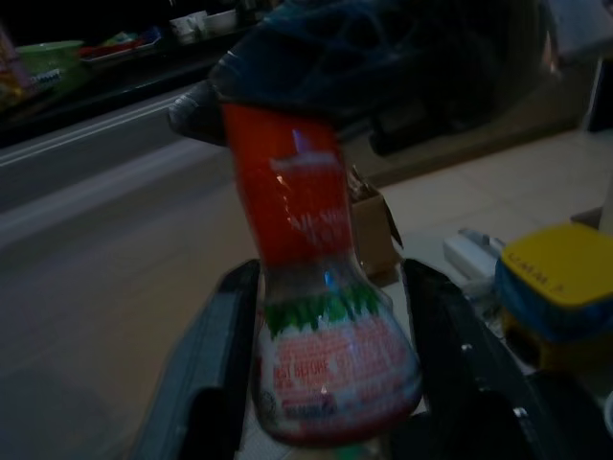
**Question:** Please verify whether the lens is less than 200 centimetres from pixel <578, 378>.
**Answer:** Yes

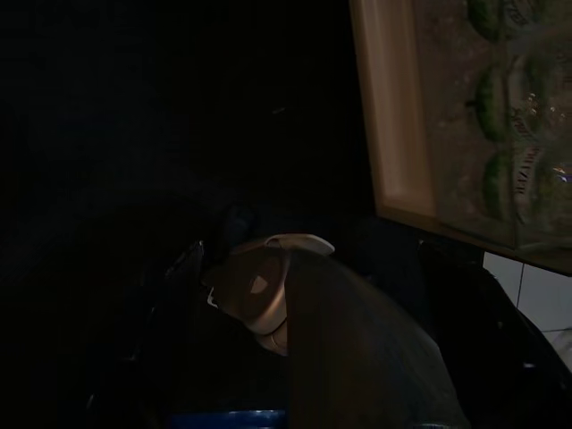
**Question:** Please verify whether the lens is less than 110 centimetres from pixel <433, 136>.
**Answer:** Yes

